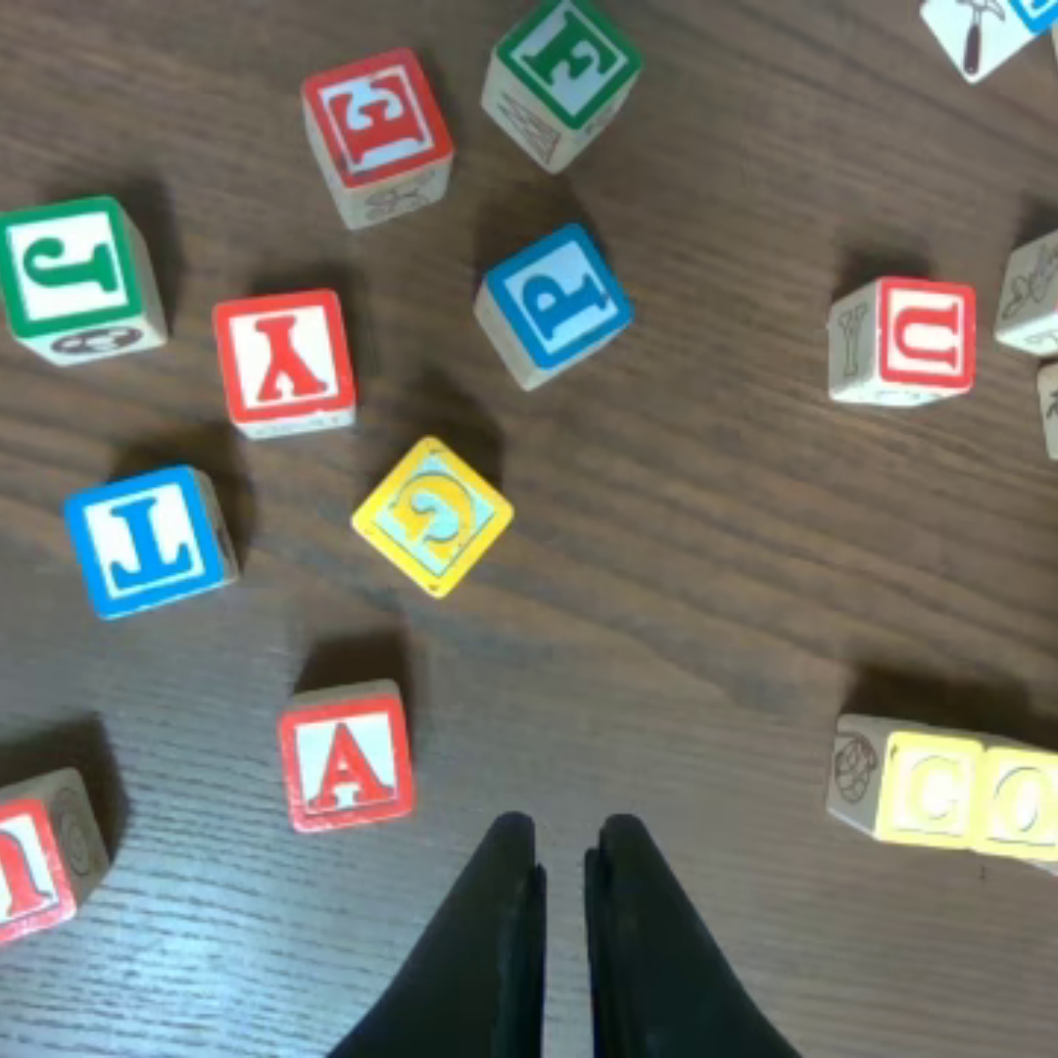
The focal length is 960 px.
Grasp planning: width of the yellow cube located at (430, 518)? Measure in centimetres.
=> Approximately 3 centimetres.
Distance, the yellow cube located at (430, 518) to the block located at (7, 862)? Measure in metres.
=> 0.12 metres or so.
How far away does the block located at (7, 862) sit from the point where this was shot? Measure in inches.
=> It's 9 inches away.
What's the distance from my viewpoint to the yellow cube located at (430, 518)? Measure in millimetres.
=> Approximately 237 millimetres.
